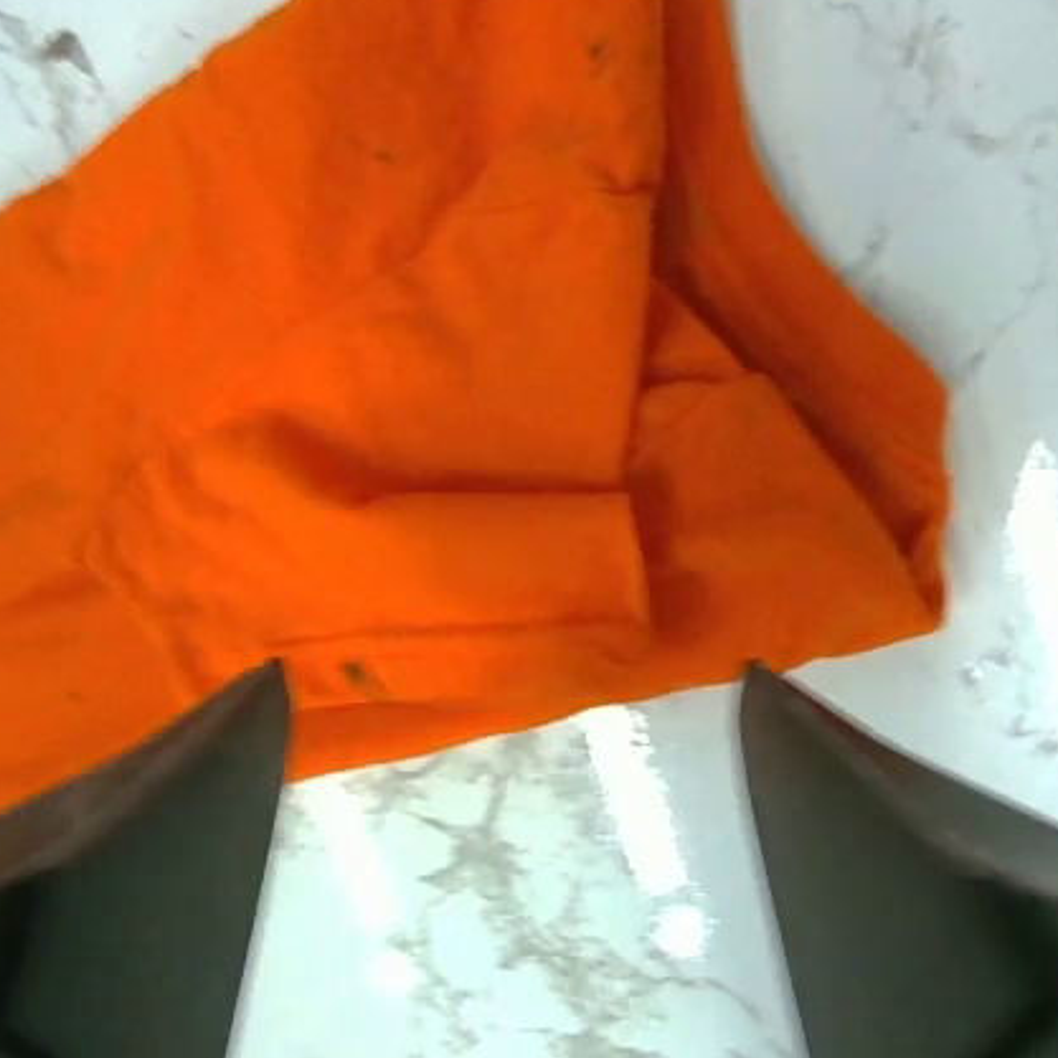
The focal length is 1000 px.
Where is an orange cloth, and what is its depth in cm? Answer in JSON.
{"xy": [422, 366], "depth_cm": 25.8}
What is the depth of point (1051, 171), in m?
0.209
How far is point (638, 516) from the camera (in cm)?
23.2
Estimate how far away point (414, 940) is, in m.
0.304
